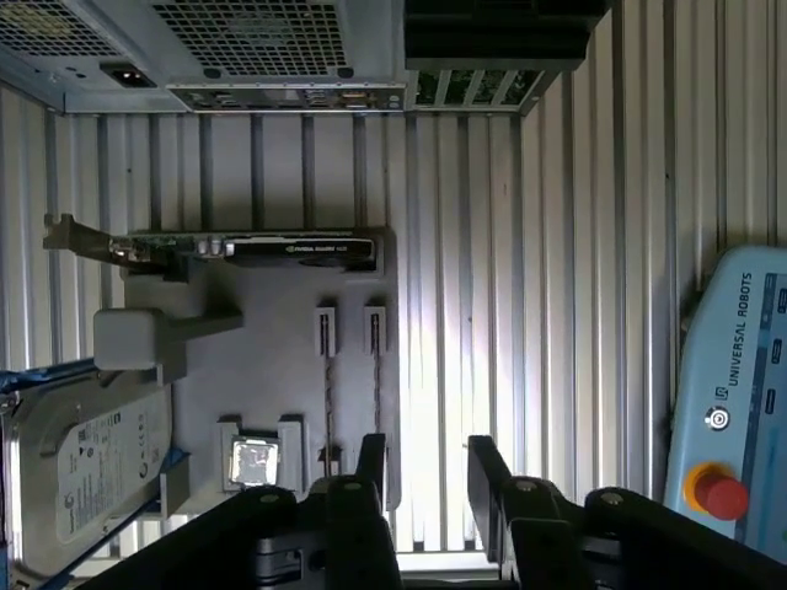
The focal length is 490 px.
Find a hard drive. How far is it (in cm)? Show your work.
Pixel: (86, 436)
Opposite edges: (85, 374), (89, 550)
Apparent span = sqrt((89 - 85)^2 + (550 - 374)^2) = 176 px
True span ≈ 9.8 cm
Distance = focal length * true span / apparent span = 490 * 9.8 / 176 = 27.3 cm
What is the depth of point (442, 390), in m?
0.37
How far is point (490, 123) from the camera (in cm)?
36.7
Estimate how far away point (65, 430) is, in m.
0.25
